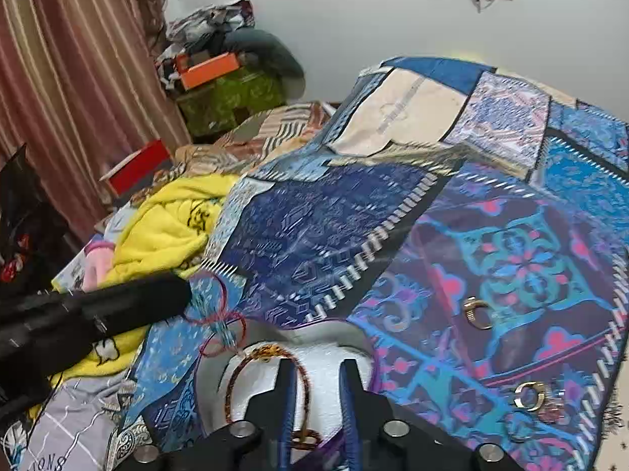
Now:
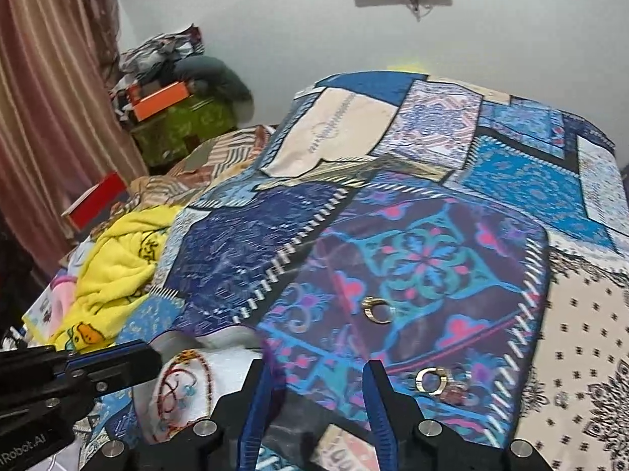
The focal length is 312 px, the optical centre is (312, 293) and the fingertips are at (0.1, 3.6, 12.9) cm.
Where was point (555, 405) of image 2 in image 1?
out of view
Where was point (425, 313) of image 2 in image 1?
[526, 322]
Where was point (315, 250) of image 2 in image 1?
[409, 238]
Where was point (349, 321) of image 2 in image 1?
[450, 323]
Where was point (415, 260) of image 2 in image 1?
[516, 262]
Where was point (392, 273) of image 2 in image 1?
[492, 274]
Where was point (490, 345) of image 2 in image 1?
[582, 362]
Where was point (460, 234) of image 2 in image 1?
[557, 240]
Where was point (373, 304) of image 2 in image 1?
[475, 306]
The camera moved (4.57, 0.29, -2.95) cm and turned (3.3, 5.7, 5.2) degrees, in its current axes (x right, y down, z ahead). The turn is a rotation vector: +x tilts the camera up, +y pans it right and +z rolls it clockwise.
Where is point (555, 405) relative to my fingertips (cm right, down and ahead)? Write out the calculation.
In image 1: out of view, so can't triangulate
Depth by eye: about 15.7 cm
Right of the camera: about 17.0 cm
Down from the camera: about 7.8 cm
Offset = (right, down, depth) - fingertips = (17.0, 7.8, 15.7) - (0.1, 3.6, 12.9) = (16.9, 4.2, 2.8) cm
Between the fingers? no
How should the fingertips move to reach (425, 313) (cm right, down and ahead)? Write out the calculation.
In image 1: (526, 322)
Lens distortion: too large to triangulate
Depth by eye: about 21.4 cm
Right of the camera: about 8.2 cm
Down from the camera: about 1.5 cm
Offset = (right, down, depth) - fingertips = (8.2, 1.5, 21.4) - (0.1, 3.6, 12.9) = (8.1, -2.1, 8.5) cm
Between the fingers? no
